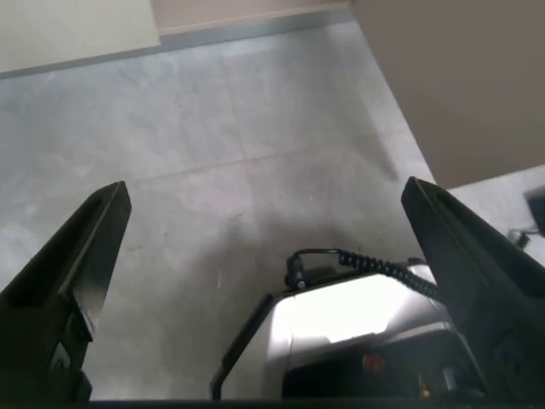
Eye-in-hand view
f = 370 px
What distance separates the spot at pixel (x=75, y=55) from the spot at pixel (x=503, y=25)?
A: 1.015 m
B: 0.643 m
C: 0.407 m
B: 0.643 m
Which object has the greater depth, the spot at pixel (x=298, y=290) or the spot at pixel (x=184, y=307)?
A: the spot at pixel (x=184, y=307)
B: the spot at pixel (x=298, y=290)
A: the spot at pixel (x=184, y=307)
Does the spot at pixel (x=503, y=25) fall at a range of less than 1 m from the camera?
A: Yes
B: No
A: Yes
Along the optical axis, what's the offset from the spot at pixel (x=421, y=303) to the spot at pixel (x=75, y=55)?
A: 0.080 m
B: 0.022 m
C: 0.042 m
A: 0.080 m
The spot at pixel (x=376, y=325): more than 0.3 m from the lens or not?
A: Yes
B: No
A: Yes
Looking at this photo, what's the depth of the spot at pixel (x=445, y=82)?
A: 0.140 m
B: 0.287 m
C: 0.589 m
C: 0.589 m
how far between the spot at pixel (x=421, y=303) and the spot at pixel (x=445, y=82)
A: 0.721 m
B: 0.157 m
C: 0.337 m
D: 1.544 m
C: 0.337 m
